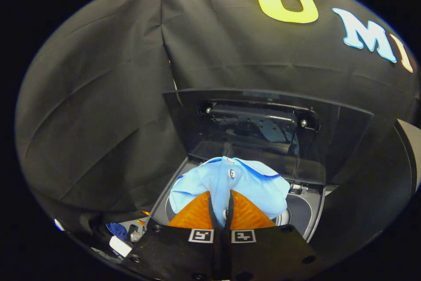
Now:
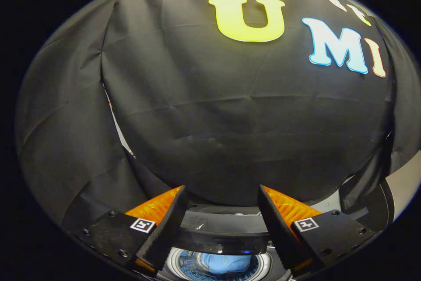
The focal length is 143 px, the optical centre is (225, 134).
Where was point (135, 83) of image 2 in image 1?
[194, 47]
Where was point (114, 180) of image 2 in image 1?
[162, 127]
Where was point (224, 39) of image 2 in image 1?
[268, 19]
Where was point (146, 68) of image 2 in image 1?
[204, 36]
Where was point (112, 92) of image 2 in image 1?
[172, 54]
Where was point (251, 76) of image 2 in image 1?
[293, 48]
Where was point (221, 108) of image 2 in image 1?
[267, 72]
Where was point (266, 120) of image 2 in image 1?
[305, 87]
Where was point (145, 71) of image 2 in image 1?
[202, 38]
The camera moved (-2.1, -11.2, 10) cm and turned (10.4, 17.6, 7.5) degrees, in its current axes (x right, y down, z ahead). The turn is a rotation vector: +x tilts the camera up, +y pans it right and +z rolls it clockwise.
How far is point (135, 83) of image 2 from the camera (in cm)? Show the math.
Match in image 1: (194, 47)
Lens distortion: too large to triangulate
Estimated depth ≈ 47.2 cm
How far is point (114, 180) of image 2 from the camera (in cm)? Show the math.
Match in image 1: (162, 127)
Lens distortion: too large to triangulate
Estimated depth ≈ 48.0 cm
